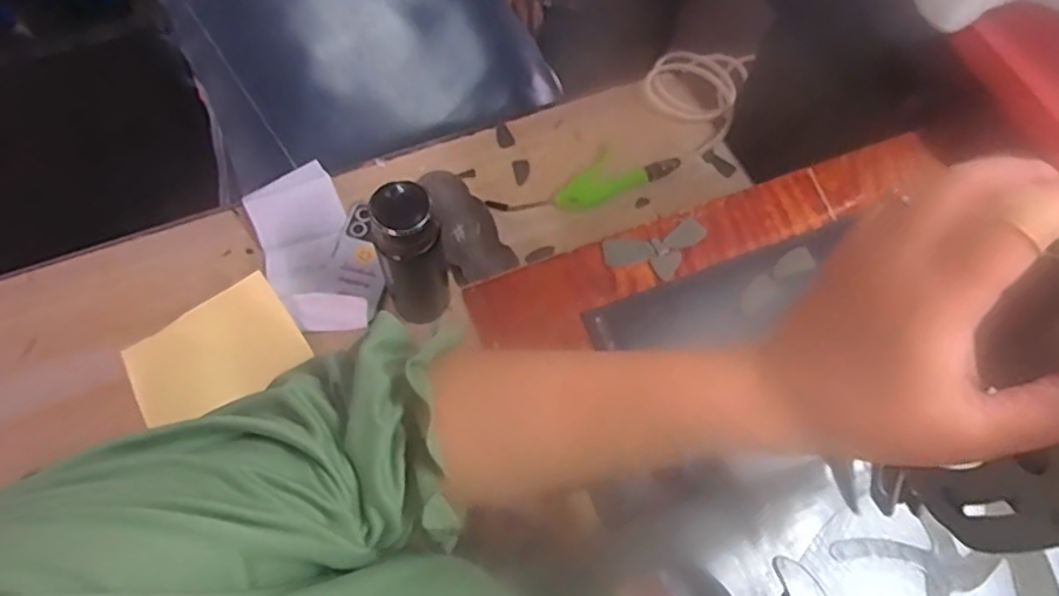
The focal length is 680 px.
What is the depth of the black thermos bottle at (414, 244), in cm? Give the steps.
Edges: (391, 181), (432, 322)
True size parallel to the image plane ≈ 16.6 cm
Size in pixels = √((432 - 391)² + (322 - 181)²) = 147 px
Depth = focal length × true size / size in pixels = 680 × 16.6 / 147 = 76.8 cm
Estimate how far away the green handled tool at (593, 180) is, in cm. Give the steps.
Edges: (484, 201), (680, 161)
True size parallel to the image plane ≈ 27.7 cm
Size in pixels = √((680 - 484)² + (201 - 161)²) = 200 px
Depth = focal length × true size / size in pixels = 680 × 27.7 / 200 = 94.2 cm
